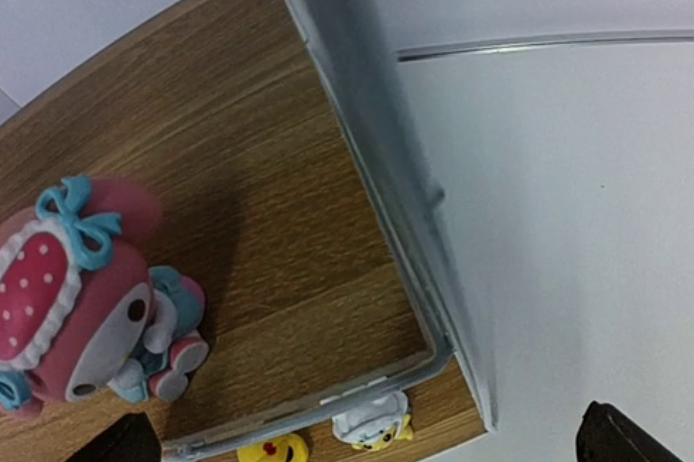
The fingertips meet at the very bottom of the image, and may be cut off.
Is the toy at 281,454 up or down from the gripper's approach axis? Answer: down
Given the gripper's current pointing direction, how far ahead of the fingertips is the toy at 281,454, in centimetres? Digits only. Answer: 12.0
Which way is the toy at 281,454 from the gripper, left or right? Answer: left
